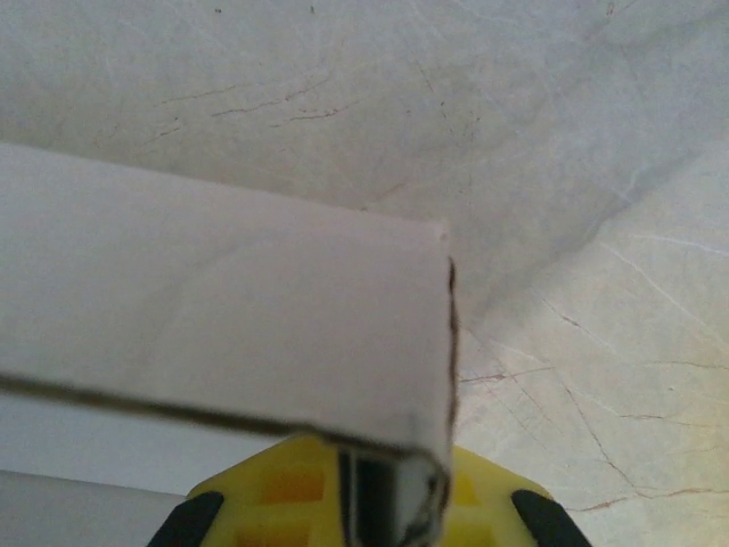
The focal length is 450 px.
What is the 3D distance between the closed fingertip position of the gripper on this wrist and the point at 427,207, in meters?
0.056

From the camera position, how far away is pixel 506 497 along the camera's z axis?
0.061 m

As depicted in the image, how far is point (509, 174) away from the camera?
0.104 m

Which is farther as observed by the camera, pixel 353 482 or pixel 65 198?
pixel 65 198

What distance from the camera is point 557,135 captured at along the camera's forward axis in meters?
0.101

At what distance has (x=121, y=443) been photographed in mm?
137

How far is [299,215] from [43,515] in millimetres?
133

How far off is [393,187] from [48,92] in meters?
0.087

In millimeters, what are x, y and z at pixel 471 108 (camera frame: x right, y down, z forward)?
(25, -37, 100)

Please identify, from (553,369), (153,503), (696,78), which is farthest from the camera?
(153,503)

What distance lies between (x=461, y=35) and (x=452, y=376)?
83mm

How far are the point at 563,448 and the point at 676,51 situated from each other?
10.2 cm

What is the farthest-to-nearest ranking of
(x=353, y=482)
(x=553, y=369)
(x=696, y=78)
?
1. (x=553, y=369)
2. (x=696, y=78)
3. (x=353, y=482)

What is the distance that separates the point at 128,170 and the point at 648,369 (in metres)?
0.144

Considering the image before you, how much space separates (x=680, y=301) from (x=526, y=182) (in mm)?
50

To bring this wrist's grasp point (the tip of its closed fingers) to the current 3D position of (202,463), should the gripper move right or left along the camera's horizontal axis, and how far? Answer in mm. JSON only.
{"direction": "left", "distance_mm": 50}

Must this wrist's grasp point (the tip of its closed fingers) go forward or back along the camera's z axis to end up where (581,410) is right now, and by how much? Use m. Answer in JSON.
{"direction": "forward", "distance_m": 0.029}

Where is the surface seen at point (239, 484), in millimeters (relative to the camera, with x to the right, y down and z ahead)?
(-18, 31, 65)

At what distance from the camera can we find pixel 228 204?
4.47 inches

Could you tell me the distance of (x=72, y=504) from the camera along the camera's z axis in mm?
145

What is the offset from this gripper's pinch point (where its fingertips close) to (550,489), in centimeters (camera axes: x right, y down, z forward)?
(5.5, 2.8, 3.8)

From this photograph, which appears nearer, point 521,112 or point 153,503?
point 521,112

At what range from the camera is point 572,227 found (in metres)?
0.107

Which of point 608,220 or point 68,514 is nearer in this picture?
point 608,220

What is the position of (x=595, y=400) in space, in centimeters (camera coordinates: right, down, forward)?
(6.4, 3.4, 12.1)

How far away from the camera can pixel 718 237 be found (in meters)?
0.104

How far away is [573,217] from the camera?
106mm
